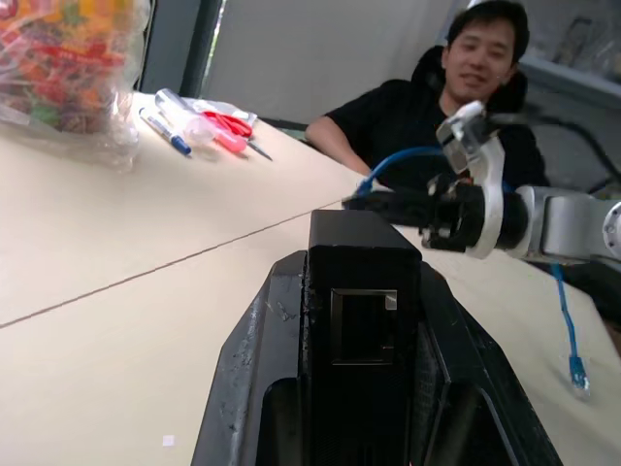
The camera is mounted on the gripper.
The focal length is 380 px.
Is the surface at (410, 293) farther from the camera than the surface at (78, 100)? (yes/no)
No
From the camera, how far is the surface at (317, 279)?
2.7 in or so.
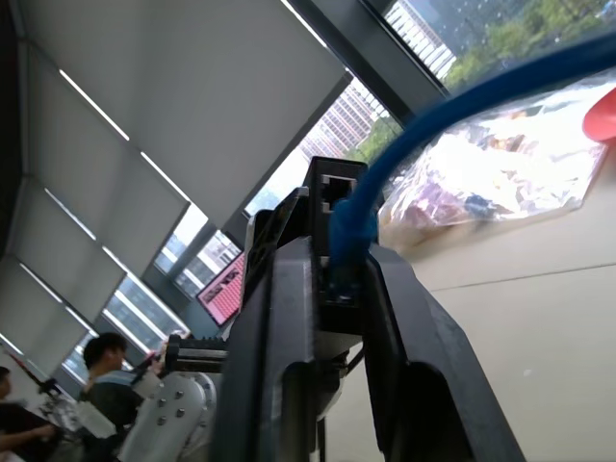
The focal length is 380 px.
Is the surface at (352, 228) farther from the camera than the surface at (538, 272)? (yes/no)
No
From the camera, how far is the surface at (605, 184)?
15.6 in or so.
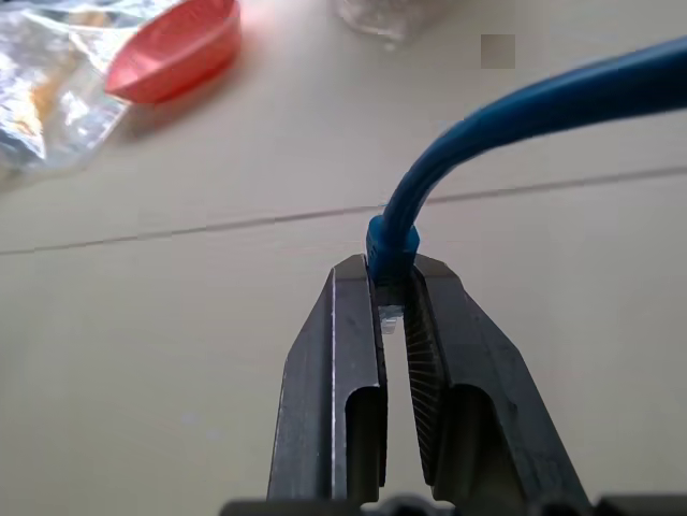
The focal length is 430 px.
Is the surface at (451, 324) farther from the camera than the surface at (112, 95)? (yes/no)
No
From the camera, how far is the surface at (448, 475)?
2.6 in or so.
